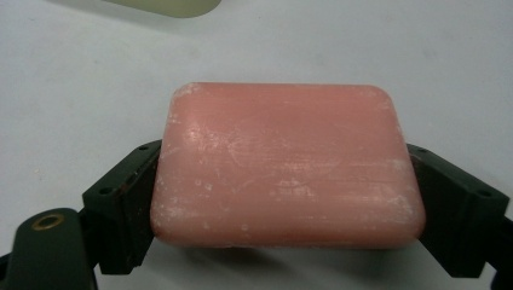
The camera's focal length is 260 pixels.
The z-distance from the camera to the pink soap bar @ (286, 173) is 6.8 cm.
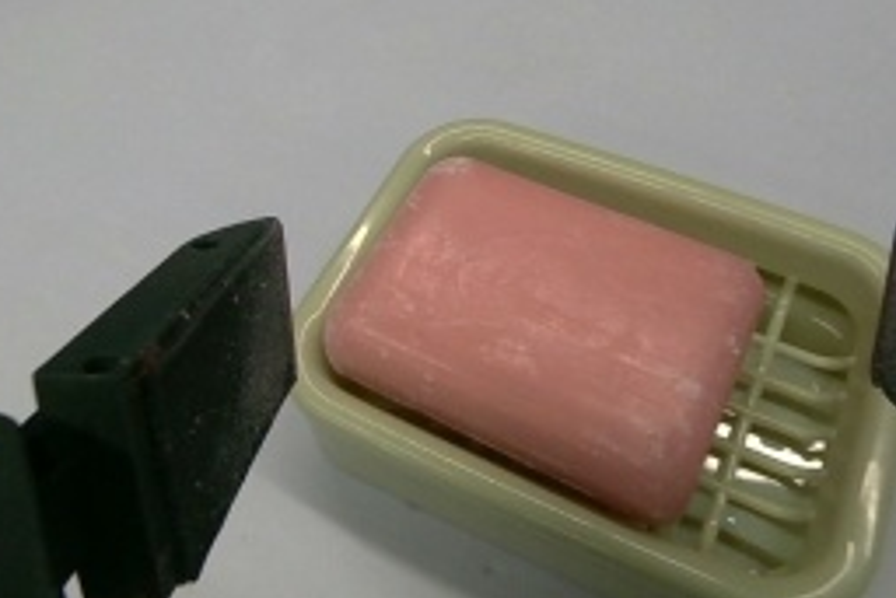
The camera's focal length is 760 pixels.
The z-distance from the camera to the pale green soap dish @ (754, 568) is 14.1 cm.
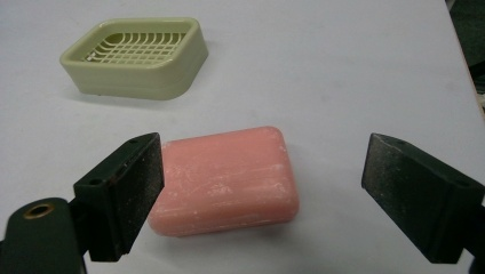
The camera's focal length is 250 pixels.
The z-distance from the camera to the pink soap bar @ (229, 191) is 12.4 cm.
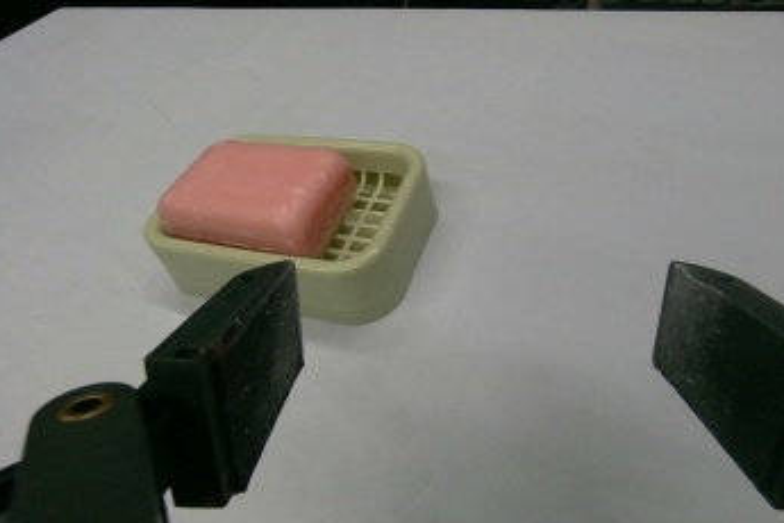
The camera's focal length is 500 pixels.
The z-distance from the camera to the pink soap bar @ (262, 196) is 20.6 cm.
